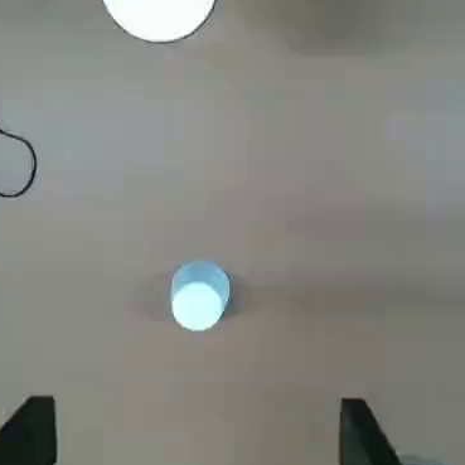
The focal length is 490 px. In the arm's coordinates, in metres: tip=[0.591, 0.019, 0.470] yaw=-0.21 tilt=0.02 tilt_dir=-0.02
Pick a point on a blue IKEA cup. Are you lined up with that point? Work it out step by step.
Blue IKEA cup: at (199, 298)
Spot straight below the gripper: (217, 241)
Gap right in the image ≈ -0.020 m
Gap up in the image ≈ -0.054 m
Image right, in the arm's axes = (cos(yaw), sin(yaw)) = (cos(-0.21), sin(-0.21)) = (0.978, -0.208)
Image up, in the arm's axes = (-sin(yaw), cos(yaw)) = (0.208, 0.978)
Move = gap right × image right + gap up × image up = -0.020 × (0.978, -0.208) + (-0.054) × (0.208, 0.978) = (-0.031, -0.049) m
New position = tip + move = (0.591, 0.019) + (-0.031, -0.049) = (0.560, -0.030) m
Distance to move = √((-0.031)² + (-0.049)²) = 0.058 m
Lined up (within 0.02 m)? 0.058 ≥ 0.02, so no
